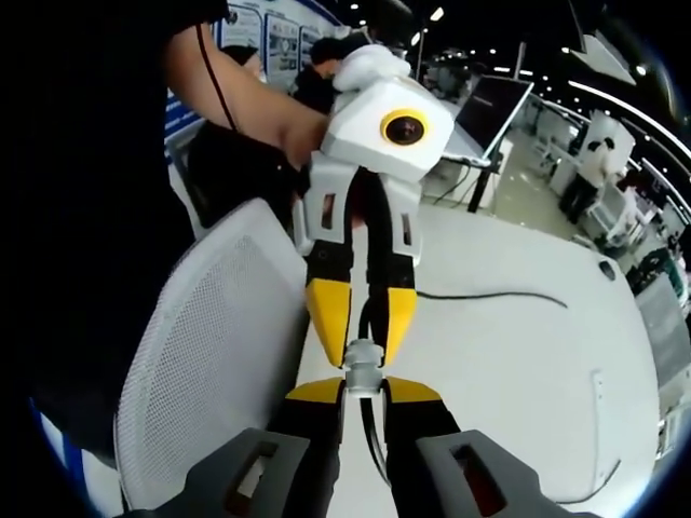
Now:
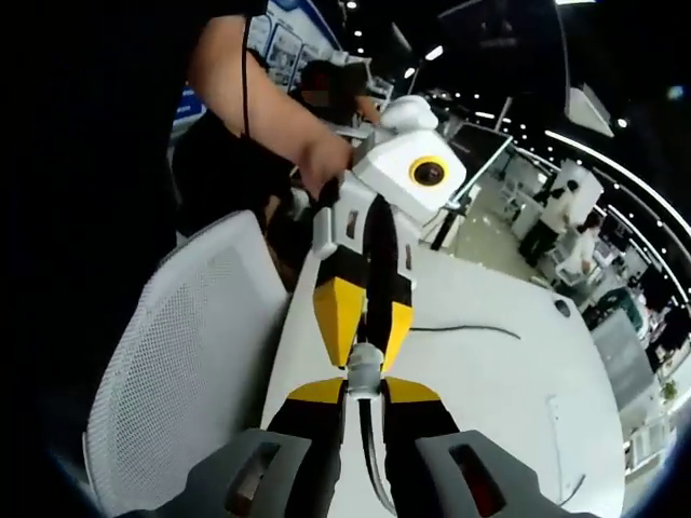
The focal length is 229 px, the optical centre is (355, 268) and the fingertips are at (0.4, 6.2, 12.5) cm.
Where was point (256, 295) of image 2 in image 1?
[280, 279]
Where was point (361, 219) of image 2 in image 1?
[339, 202]
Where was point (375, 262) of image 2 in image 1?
[374, 238]
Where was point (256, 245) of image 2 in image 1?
[272, 230]
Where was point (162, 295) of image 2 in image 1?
[179, 296]
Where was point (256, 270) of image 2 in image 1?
[276, 255]
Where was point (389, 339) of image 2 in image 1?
[388, 332]
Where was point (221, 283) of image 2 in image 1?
[241, 274]
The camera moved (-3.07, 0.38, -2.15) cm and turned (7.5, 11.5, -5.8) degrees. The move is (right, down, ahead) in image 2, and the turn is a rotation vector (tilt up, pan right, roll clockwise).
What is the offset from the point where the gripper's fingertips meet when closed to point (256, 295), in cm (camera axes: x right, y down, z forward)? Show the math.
In image 1: (280, 279)
Lens distortion: too large to triangulate
Depth by eye ≈ 32.1 cm
Right of the camera ≈ -14.9 cm
Down from the camera ≈ 4.1 cm
Offset = (right, down, depth) − fingertips = (-14.9, 4.1, 32.1) − (0.4, 6.2, 12.5) = (-15.3, -2.1, 19.6) cm
Would closing now pinch that exact spot? no
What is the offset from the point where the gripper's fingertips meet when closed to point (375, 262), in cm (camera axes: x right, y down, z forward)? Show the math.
In image 1: (374, 238)
Lens distortion: small
Corrected for the turn = (374, 238) rotated by (-7.5, -11.5, 5.8) degrees = (329, 268)
Parallax in x = 329 − 375 = -46 px
Pixels from centre = 329 − 355 = -26 px
Depth = (focal length × move right − pixels from centre × move ahead) / parallax = (229 × (-3.07) − (-26) × (-2.15)) / (-46) = (-703.03 − 55.9) / (-46) = -758.93 / (-46) = 16.5 cm
Right of the camera = (x − centre x) × depth / focal length = (375 − 355) × 16.5 / 229 = 1.4 cm
Down from the camera = (y − centre y) × depth / focal length = (262 − 268) × 16.5 / 229 = -0.4 cm
Offset = (right, down, depth) − fingertips = (1.4, -0.4, 16.5) − (0.4, 6.2, 12.5) = (1.0, -6.6, 4.0) cm
Would closing now pinch that exact spot? no
